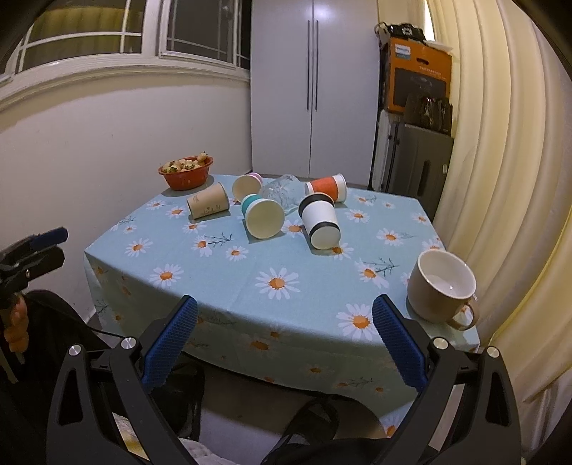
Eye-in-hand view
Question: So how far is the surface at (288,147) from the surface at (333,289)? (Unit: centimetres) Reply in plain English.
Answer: The surface at (288,147) and the surface at (333,289) sit about 160.5 centimetres from each other.

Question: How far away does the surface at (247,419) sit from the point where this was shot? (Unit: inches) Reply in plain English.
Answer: The surface at (247,419) has a depth from the camera of 17.2 inches.

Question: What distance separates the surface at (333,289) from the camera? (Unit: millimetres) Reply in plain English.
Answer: From the lens, the surface at (333,289) is about 309 millimetres away.

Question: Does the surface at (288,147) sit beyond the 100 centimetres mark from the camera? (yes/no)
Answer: yes

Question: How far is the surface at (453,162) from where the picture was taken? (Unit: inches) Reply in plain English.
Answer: From the viewpoint of this photo, the surface at (453,162) is 35.5 inches away.

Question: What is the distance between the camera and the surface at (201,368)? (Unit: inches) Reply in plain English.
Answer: The distance between the lens and the surface at (201,368) is 21.6 inches.

